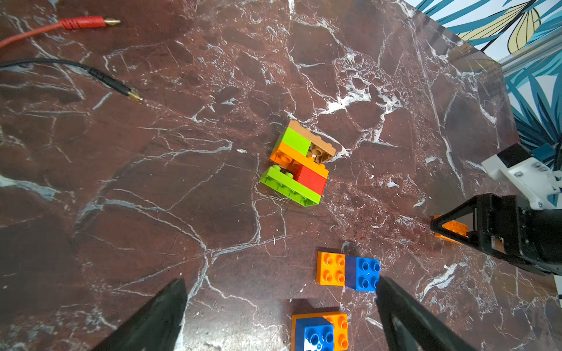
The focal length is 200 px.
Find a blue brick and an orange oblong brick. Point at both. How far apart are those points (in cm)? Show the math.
Blue brick: pixel (361, 268), depth ≈ 21.2 cm
Orange oblong brick: pixel (285, 156), depth ≈ 21.9 cm
Offset in the image plane ≈ 14.0 cm
Depth offset = 21.9 - 21.2 = 0.7 cm
Straight-line distance = sqrt(offset in the image plane^2 + depth offset^2) = sqrt(14.0^2 + 0.7^2) = 14.0 cm
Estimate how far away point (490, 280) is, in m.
0.339
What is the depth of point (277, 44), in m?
0.274
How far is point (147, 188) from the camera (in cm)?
18.2
